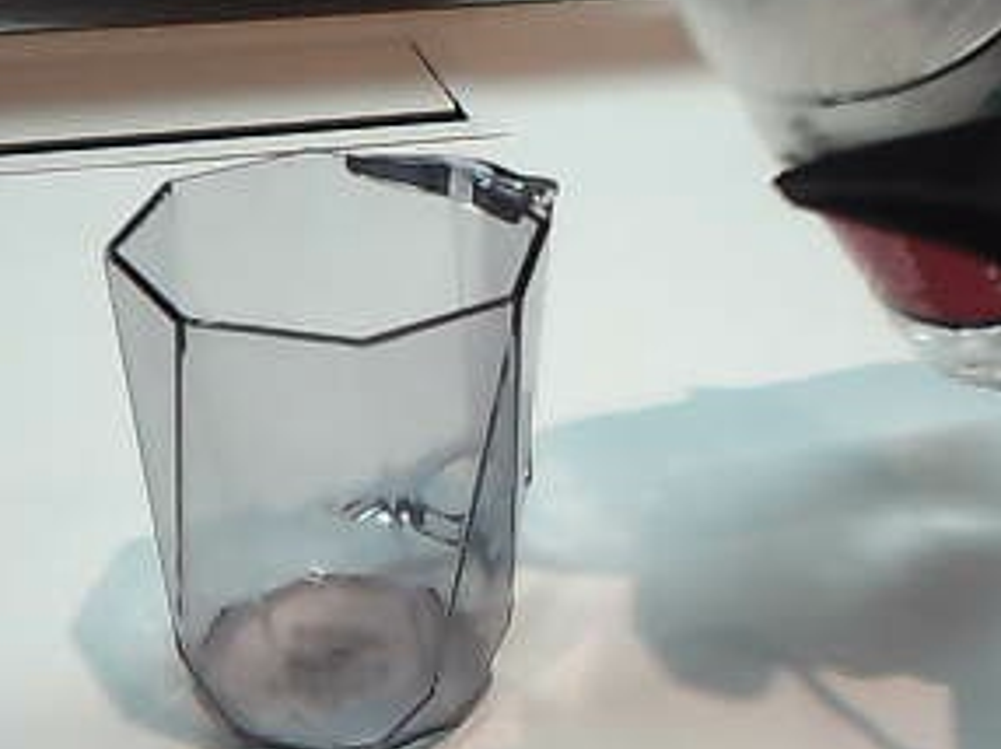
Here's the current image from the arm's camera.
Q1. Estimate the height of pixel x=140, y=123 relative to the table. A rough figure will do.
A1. Its height is 0.00 metres.

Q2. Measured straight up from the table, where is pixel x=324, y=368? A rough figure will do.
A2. It's 0.10 metres up.

